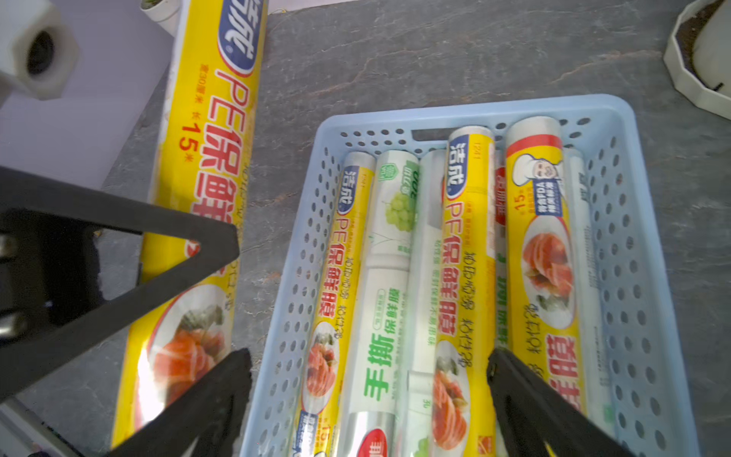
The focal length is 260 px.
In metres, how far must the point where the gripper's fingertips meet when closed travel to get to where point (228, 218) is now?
0.083

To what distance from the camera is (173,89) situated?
0.106 metres

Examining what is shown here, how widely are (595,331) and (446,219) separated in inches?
4.82

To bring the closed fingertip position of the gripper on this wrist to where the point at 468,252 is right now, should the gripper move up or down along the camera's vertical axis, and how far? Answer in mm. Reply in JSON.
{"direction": "up", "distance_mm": 31}

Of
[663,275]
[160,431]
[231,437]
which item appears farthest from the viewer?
[663,275]

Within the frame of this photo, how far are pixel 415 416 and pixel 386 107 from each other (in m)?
0.326

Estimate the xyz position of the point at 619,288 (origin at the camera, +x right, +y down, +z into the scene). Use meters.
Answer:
(0.174, 0.042, 0.175)

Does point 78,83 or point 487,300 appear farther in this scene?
point 78,83

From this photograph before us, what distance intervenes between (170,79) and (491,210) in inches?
8.03

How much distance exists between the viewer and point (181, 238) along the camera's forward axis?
0.091 meters

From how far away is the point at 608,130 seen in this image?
0.196m

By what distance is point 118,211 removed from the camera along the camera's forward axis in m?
0.078

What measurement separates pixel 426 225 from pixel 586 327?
0.429 ft

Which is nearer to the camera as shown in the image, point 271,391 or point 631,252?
point 631,252

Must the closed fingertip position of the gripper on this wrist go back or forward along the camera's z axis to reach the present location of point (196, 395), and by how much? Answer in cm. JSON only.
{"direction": "back", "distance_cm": 2.4}

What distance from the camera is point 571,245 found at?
0.173 m

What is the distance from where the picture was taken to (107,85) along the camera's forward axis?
477 mm

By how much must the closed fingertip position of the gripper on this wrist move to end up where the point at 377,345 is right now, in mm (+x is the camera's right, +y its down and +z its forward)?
(10, 43, 118)

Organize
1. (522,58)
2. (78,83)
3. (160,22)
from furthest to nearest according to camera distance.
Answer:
(160,22)
(78,83)
(522,58)

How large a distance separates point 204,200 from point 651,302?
244 millimetres

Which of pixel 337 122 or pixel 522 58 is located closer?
pixel 337 122

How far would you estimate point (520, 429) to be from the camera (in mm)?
79

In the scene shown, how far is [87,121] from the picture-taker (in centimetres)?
46.4

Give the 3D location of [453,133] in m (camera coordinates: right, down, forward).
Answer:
(0.078, -0.075, 0.227)

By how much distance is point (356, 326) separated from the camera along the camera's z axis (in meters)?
0.225

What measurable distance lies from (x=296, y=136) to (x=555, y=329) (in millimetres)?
365

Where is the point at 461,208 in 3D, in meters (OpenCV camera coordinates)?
(0.074, -0.011, 0.197)
